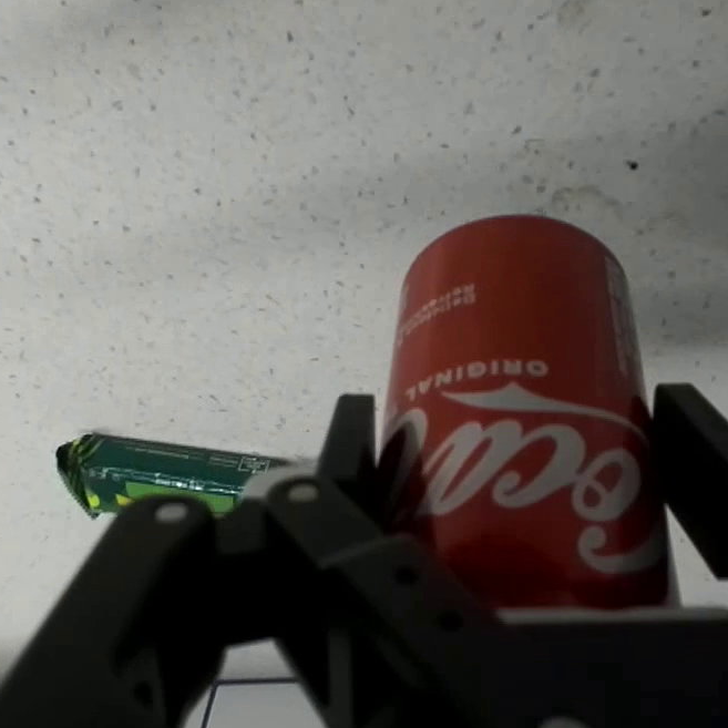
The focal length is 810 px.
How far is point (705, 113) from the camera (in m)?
0.239
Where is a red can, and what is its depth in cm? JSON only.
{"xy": [516, 400], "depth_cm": 14.4}
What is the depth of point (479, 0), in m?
0.225
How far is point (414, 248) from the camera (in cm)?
28.9
